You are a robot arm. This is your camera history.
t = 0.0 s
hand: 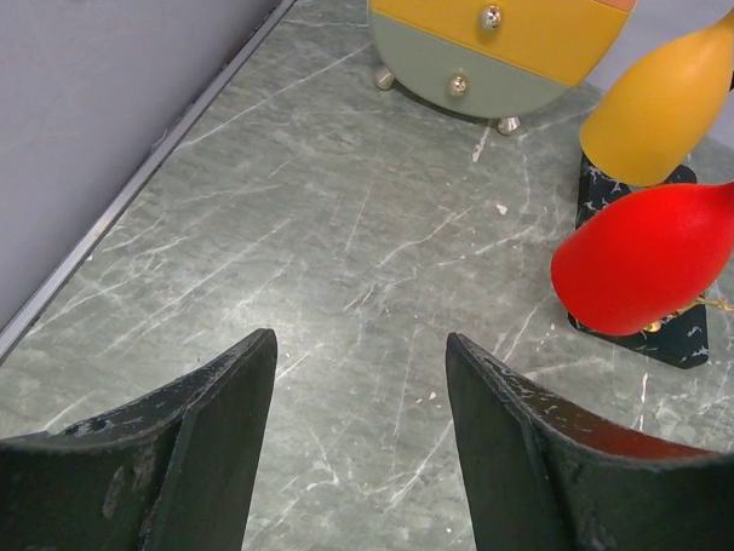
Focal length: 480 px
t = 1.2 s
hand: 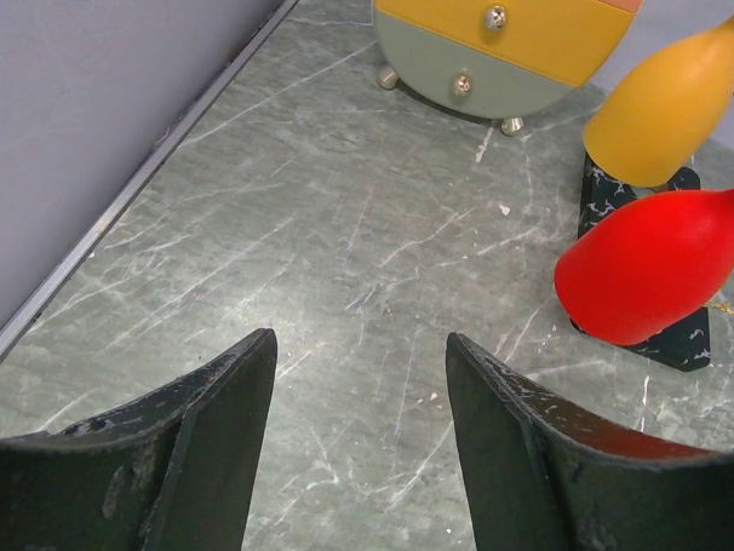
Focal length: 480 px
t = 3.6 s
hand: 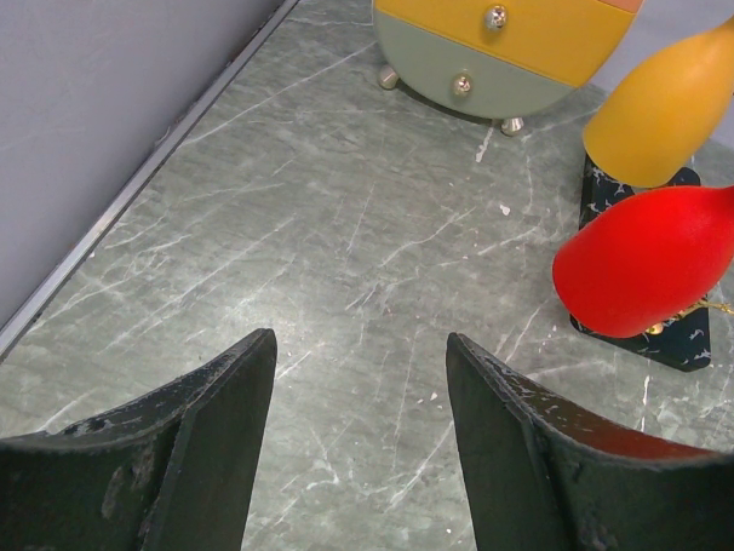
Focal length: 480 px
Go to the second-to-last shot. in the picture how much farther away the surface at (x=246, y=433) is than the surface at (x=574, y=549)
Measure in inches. 2.0
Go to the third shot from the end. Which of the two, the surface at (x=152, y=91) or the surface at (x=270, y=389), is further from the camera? surface at (x=152, y=91)
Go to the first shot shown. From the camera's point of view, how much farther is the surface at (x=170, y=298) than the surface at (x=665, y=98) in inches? 2.0
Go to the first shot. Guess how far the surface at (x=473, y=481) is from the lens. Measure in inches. 4.3
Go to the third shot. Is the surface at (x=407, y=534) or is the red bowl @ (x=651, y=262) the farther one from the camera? surface at (x=407, y=534)
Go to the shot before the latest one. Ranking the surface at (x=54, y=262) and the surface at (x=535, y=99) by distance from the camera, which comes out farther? surface at (x=535, y=99)
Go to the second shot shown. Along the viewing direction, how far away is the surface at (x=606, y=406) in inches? 16.8
